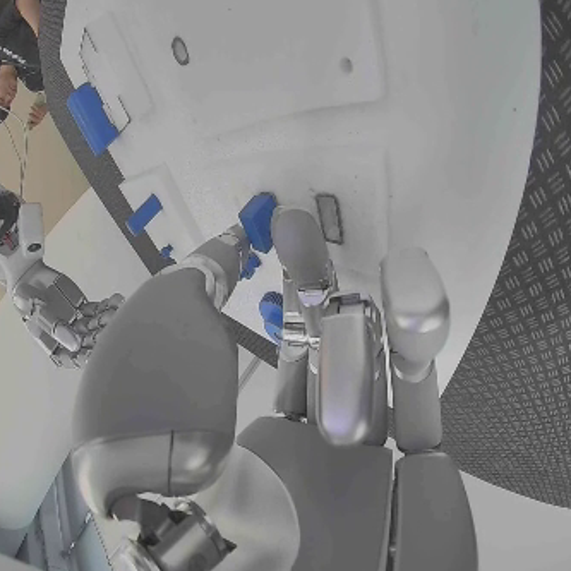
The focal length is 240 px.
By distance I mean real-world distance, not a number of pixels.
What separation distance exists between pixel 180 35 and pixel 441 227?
0.14 m

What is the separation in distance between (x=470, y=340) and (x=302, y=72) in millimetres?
142

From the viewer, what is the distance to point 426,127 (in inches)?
2.53

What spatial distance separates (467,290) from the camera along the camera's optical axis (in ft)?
0.30

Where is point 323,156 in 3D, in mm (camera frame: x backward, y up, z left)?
(-89, 42, -16)

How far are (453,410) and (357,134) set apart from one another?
0.20 meters

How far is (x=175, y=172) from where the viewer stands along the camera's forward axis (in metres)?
0.17

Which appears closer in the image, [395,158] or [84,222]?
[395,158]

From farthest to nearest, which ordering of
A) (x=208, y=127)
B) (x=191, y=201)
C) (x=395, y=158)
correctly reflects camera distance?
(x=191, y=201) → (x=208, y=127) → (x=395, y=158)

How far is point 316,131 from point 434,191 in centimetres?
5.1

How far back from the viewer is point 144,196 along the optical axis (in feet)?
0.70

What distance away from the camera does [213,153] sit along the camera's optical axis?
13.3 centimetres

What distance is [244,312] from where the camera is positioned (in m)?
0.30

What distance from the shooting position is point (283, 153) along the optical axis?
3.96 inches

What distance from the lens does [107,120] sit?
166 mm

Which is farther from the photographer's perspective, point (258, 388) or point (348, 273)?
point (258, 388)

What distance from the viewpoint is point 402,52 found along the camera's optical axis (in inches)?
2.12

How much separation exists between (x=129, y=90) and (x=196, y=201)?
0.291 ft

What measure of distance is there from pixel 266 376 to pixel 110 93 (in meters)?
1.25

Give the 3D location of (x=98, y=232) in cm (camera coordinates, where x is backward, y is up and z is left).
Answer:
(-115.7, 27.3, 117.1)

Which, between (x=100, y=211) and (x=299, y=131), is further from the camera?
(x=100, y=211)

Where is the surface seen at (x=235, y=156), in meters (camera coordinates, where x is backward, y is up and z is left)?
(-0.122, 0.059, 0.028)

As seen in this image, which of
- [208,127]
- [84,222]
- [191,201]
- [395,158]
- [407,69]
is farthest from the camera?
[84,222]
